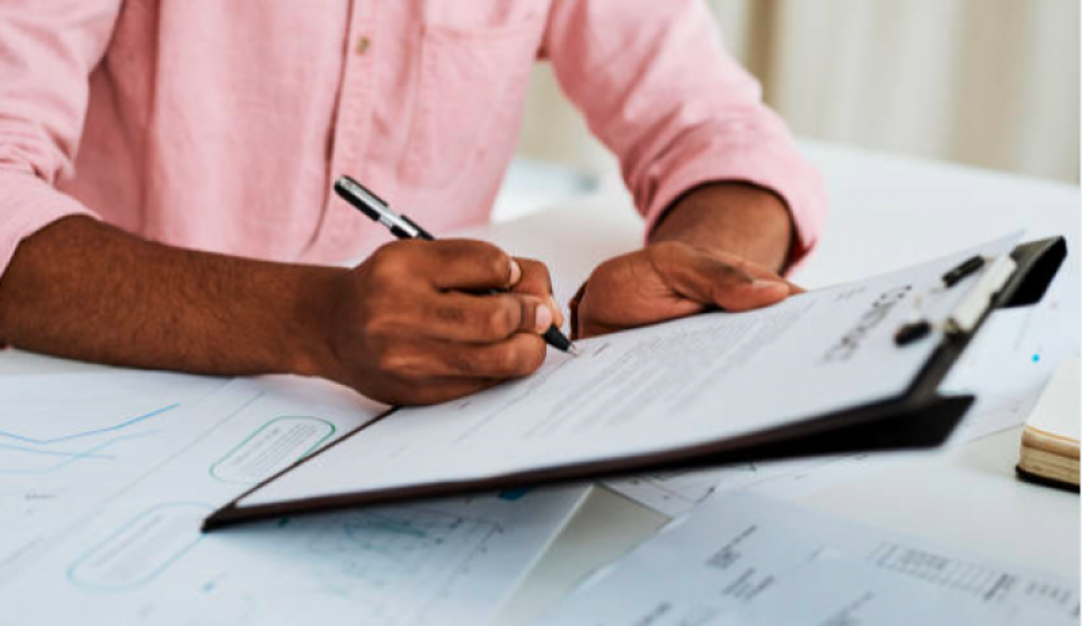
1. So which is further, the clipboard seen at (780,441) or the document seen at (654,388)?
the document
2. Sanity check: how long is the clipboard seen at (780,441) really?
244 mm
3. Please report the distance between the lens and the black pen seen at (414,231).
649 mm
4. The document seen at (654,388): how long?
264 mm
